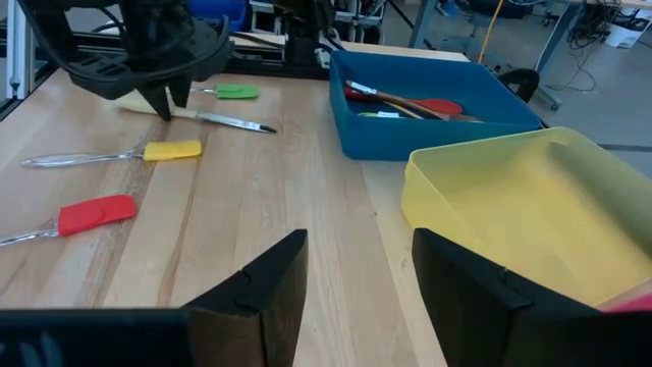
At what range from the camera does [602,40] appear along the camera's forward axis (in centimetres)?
397.3

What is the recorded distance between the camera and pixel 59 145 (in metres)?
0.363

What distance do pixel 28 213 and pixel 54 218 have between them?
24 millimetres

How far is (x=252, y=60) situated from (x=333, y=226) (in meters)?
0.341

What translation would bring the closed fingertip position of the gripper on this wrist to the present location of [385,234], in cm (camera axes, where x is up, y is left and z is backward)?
(-3.2, -4.9, -22.7)

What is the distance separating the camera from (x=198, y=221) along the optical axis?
315 mm

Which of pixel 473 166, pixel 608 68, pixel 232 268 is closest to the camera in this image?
pixel 232 268

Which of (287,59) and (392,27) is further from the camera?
(392,27)

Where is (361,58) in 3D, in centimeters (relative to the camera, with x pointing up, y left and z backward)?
(19.4, -5.2, -50.5)

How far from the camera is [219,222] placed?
0.318 meters

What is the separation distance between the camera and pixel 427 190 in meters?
0.302

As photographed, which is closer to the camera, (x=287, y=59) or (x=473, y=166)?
(x=473, y=166)

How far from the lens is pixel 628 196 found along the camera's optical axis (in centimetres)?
36.8

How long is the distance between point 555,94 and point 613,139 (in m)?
0.630

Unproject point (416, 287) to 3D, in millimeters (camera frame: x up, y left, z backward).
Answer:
(-92, -80, -296)

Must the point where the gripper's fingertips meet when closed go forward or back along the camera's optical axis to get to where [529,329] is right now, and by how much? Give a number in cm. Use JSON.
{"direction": "back", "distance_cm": 5.5}

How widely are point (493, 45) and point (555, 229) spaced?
3424mm

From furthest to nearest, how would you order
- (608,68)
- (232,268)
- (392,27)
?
(608,68)
(392,27)
(232,268)

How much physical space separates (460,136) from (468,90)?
191 millimetres

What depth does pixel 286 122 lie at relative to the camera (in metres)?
0.457

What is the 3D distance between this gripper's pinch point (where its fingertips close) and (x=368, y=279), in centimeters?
19.9

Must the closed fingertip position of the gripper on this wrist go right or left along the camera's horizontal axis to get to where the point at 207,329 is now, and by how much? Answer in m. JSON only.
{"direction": "left", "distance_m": 0.025}

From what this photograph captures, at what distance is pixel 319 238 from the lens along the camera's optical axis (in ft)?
1.054

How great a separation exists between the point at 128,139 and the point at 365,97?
0.323m

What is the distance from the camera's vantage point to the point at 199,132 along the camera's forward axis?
41.4cm

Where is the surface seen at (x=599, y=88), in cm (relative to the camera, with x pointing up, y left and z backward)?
(90.5, -252.7, -303.3)

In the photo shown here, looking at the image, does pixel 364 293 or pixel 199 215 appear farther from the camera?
pixel 199 215
